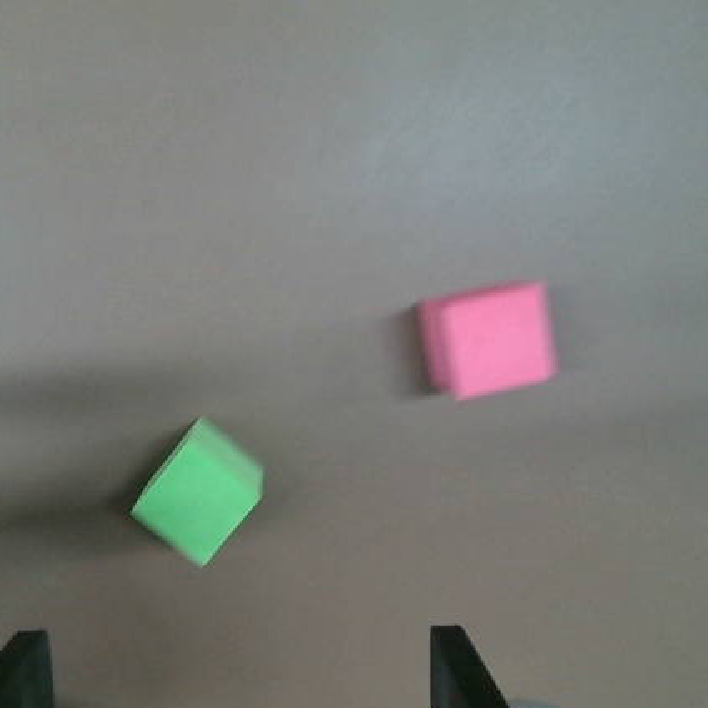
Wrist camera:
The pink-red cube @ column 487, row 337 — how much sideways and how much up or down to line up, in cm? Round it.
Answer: To aim the arm at the pink-red cube @ column 487, row 337, jog it 13cm to the right and 7cm up.
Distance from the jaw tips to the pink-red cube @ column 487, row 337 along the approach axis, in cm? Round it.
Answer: Projected onto the approach axis, the distance from the fingertips to the pink-red cube @ column 487, row 337 comes to 23cm.
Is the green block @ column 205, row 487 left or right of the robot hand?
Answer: For alignment with the green block @ column 205, row 487, the direction of travel is left.
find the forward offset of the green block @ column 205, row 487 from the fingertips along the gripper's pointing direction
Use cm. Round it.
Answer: Along where the gripper points, the separation between its tips and the green block @ column 205, row 487 is 23cm.
